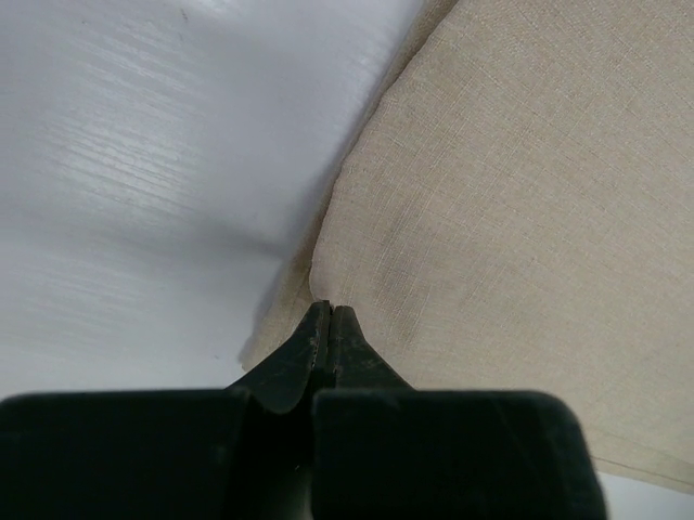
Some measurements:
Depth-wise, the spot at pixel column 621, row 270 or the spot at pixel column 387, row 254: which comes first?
The spot at pixel column 387, row 254.
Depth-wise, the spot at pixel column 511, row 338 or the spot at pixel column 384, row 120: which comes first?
The spot at pixel column 384, row 120.
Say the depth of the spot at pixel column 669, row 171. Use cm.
Looks like 18.0 cm.
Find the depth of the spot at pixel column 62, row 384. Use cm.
The depth is 17.2 cm.
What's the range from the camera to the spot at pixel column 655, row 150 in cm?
17.3 cm.
